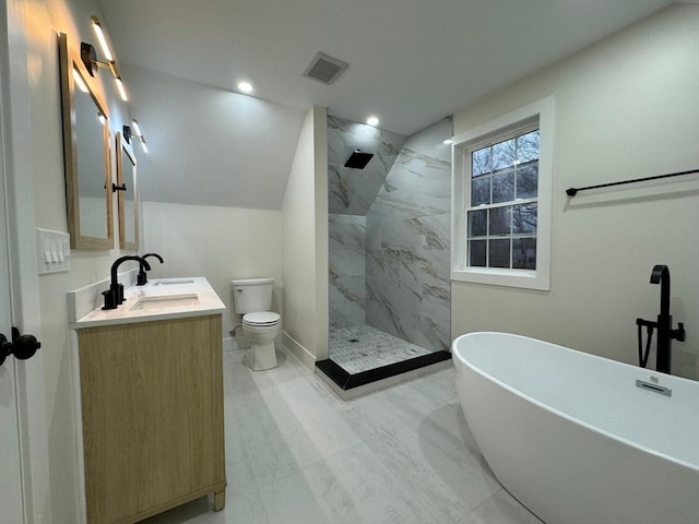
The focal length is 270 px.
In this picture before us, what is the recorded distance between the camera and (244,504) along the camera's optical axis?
126 cm

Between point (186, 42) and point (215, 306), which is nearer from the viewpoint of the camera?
point (215, 306)

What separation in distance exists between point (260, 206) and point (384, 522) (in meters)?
2.96

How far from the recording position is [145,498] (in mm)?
1104

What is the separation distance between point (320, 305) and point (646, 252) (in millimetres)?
2295

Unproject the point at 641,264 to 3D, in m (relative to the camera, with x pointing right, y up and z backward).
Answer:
(1.74, -0.02, -1.59)

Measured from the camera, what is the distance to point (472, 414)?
4.57ft

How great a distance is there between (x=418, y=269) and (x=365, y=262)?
1092 mm

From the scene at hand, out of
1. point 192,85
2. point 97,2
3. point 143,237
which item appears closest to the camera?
point 97,2

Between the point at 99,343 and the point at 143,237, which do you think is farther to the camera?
the point at 143,237

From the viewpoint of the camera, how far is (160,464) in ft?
3.70

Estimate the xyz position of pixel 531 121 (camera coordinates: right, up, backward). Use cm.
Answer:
(146, 113, -213)

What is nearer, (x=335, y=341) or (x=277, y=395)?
(x=277, y=395)

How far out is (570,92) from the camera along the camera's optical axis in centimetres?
184

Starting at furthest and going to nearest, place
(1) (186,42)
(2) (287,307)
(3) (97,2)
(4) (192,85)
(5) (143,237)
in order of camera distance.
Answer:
(2) (287,307), (5) (143,237), (4) (192,85), (1) (186,42), (3) (97,2)

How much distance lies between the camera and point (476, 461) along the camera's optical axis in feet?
4.91

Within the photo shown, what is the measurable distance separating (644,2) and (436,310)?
2.51 meters

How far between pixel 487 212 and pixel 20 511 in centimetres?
305

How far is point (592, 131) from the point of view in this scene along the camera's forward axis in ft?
5.75

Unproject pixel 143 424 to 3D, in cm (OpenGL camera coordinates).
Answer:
(-85, -67, -109)

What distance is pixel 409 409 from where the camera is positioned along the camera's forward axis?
77.4 inches

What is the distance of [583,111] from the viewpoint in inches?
70.2

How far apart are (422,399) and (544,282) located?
1.30m
